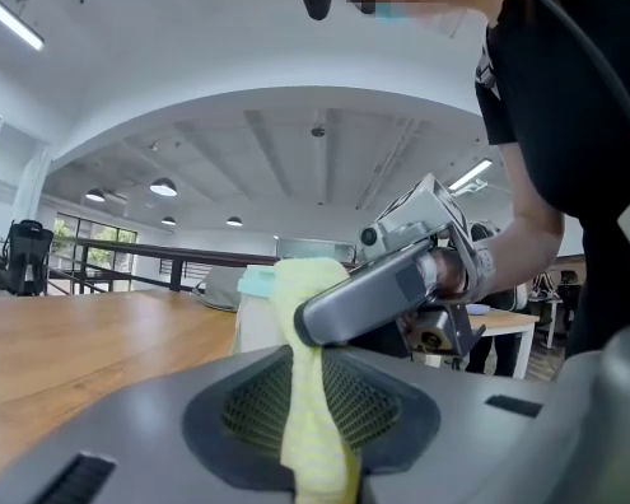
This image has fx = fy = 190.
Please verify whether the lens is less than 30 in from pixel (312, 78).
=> No
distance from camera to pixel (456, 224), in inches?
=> About 5.1 in
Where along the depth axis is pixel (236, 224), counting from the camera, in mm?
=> About 5820 mm
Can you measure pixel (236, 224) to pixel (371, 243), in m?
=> About 6.258 m
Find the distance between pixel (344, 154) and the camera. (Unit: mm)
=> About 3943 mm
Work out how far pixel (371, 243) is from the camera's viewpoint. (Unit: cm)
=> About 18.0 cm
